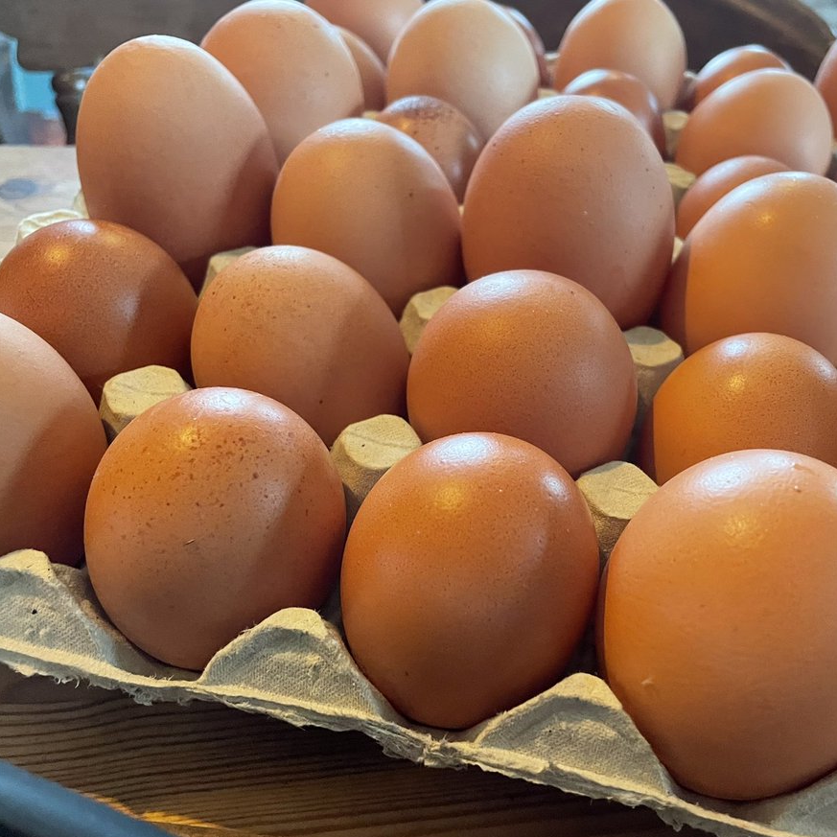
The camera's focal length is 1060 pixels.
The estimated depth of the brown egg at column 758, row 622 from the camera is 14.4 centimetres.
